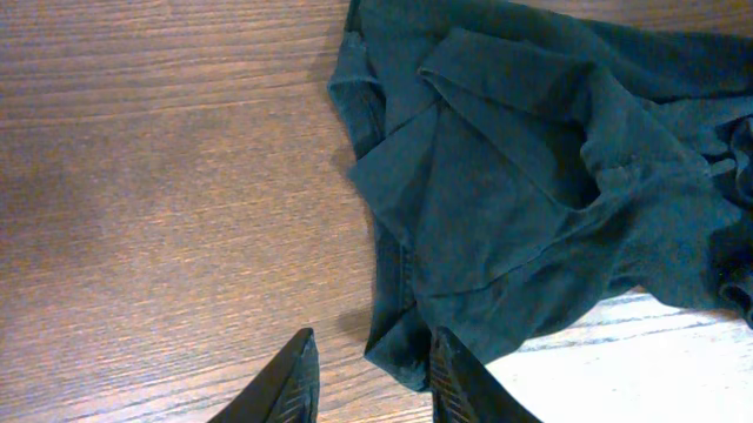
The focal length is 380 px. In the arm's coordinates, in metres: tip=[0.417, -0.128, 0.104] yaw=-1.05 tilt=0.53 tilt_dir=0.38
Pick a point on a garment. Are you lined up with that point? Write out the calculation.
Garment: pixel (550, 133)
Going straight down, the gripper lands at: (357, 289)
Gap right in the picture ≈ 0.102 m
Gap up in the picture ≈ 0.086 m
Picture right, in the arm's axes = (cos(yaw), sin(yaw)) = (cos(-1.05), sin(-1.05)) = (0.498, -0.867)
Picture up, in the arm's axes = (-sin(yaw), cos(yaw)) = (0.867, 0.498)
Move = gap right × picture right + gap up × picture up = 0.102 × (0.498, -0.867) + 0.086 × (0.867, 0.498) = (0.125, -0.046) m
Goal = tip + move = (0.417, -0.128) + (0.125, -0.046) = (0.542, -0.174) m
Length of the move = √(0.125² + (-0.046)²) = 0.133 m
Lined up (within 0.02 m)? 0.133 ≥ 0.02, so no
